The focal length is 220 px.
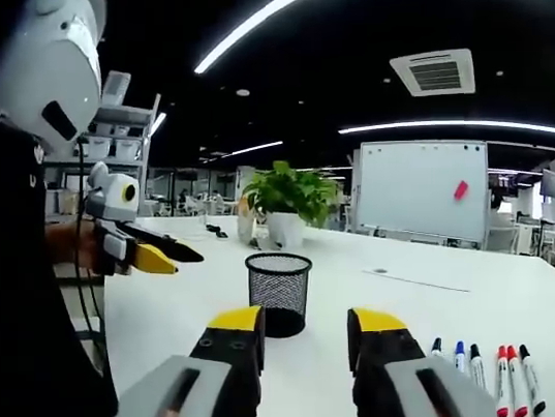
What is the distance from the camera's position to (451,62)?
1.431m

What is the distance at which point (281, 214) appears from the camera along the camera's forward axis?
0.829 metres

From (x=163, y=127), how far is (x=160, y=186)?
1531mm

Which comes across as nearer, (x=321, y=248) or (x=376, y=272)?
(x=376, y=272)

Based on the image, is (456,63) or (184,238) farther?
(456,63)

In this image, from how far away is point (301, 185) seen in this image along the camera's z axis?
774 millimetres

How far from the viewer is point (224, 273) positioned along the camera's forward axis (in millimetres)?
507

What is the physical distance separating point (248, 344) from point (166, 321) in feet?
0.875

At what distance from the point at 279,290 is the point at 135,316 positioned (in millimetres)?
235

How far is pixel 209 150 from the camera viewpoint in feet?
18.249

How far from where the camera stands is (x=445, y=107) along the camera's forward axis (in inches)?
103.49

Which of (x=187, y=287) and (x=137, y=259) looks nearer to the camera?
(x=137, y=259)

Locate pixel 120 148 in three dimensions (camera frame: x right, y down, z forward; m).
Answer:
(-1.826, -0.679, 1.958)

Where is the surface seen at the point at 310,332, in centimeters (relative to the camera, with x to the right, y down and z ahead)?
(4.3, 17.4, 26.7)

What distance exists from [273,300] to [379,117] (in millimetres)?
4532

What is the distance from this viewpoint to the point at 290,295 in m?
0.253

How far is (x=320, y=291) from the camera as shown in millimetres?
419

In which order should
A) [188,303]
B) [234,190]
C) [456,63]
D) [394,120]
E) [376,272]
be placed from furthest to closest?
1. [234,190]
2. [394,120]
3. [456,63]
4. [376,272]
5. [188,303]

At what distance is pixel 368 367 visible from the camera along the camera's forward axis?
0.188 ft

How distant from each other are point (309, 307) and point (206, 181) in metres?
5.762

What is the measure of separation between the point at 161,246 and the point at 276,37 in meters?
2.797

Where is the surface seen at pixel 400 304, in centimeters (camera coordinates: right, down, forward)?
(22.5, 18.1, 33.1)

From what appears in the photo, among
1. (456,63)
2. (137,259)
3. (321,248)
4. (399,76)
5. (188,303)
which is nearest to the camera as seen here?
(137,259)
